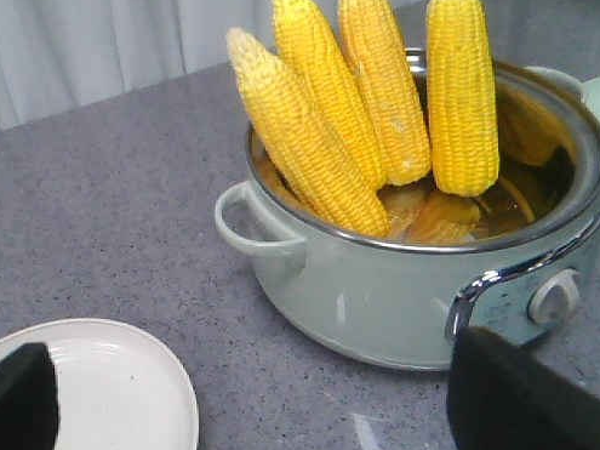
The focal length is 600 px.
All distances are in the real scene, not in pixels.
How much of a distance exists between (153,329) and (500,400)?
1.311 feet

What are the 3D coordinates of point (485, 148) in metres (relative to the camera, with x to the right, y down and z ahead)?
(0.137, -0.057, 0.461)

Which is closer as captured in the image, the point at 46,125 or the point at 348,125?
the point at 348,125

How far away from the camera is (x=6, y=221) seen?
0.572m

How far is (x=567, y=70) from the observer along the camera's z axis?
743mm

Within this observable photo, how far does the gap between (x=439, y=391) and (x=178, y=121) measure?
1.398ft

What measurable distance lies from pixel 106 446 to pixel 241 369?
0.353ft

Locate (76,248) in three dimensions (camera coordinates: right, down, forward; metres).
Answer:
(-0.205, 0.021, 0.541)

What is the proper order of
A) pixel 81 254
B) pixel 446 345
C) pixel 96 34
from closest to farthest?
pixel 446 345
pixel 81 254
pixel 96 34

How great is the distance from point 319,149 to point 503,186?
0.562ft

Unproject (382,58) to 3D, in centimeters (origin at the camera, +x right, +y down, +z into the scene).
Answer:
(6.1, -12.4, 45.4)

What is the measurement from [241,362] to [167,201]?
20.7 centimetres

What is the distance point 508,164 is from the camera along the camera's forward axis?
489mm

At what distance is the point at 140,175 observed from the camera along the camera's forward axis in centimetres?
62.0

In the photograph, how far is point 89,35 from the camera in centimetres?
69.1

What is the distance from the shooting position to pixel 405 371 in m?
0.440

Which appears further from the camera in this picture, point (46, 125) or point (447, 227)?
point (46, 125)

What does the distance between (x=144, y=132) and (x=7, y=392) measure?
614mm

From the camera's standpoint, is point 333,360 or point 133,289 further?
point 133,289

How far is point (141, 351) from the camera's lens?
42.9 centimetres

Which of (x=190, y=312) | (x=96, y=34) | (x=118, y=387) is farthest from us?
(x=96, y=34)

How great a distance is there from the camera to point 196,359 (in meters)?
0.449

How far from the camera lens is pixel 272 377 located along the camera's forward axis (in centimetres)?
43.7
